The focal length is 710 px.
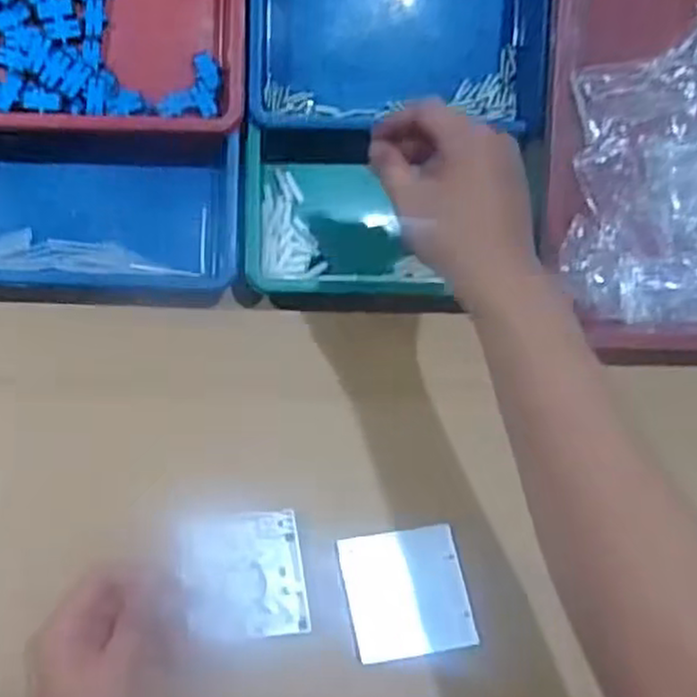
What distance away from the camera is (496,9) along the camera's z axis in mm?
628

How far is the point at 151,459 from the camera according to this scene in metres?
0.60

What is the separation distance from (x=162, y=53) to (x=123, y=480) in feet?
1.17

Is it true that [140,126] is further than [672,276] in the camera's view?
No

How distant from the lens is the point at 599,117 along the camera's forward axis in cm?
62.8

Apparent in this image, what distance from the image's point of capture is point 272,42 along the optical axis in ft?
1.93

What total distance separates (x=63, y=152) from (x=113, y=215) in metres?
0.06

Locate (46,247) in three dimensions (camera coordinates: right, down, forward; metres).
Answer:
(-0.252, -0.082, 0.552)

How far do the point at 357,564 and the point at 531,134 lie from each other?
0.37 metres

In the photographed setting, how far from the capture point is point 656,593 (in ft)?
1.28

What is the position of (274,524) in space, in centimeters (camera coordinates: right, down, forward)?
(-6.0, 13.1, 51.8)

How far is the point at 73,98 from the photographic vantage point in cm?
54.4

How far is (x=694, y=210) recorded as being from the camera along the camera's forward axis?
64.9cm

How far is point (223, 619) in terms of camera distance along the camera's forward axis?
481 mm

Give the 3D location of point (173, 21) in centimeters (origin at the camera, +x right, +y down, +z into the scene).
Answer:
(-14.8, -26.2, 57.2)

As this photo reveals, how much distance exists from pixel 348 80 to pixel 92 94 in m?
0.21

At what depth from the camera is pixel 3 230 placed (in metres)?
0.54

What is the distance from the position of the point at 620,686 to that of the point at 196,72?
51.1cm

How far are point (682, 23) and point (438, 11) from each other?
0.622 feet
